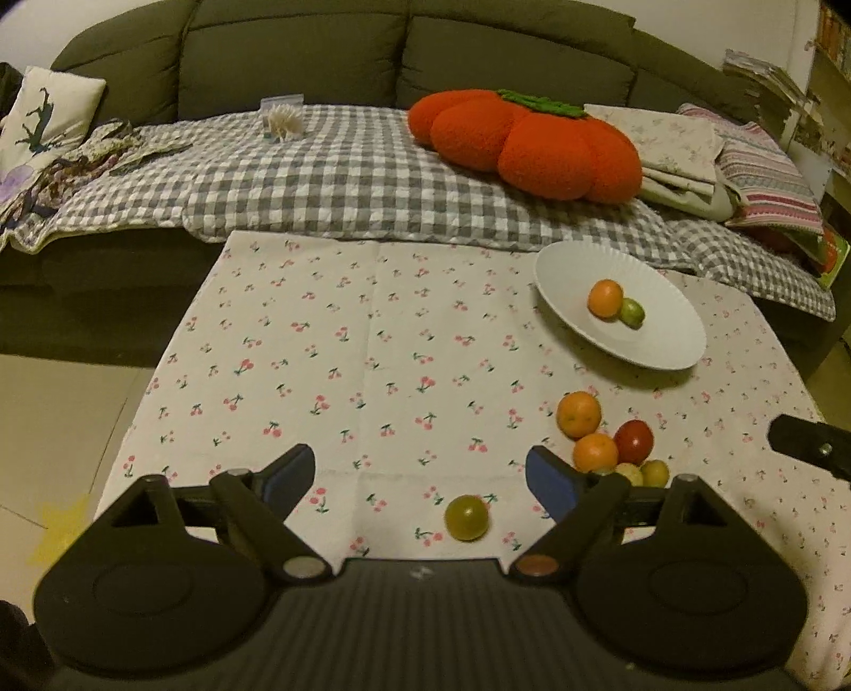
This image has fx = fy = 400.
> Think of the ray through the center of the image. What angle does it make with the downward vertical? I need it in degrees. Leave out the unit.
45
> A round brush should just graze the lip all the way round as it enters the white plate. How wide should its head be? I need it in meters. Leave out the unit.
0.192
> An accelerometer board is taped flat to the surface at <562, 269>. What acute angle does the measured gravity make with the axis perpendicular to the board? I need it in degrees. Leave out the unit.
28
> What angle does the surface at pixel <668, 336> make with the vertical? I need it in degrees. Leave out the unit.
62
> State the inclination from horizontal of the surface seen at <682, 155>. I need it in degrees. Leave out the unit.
33
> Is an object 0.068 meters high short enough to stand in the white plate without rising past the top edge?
No
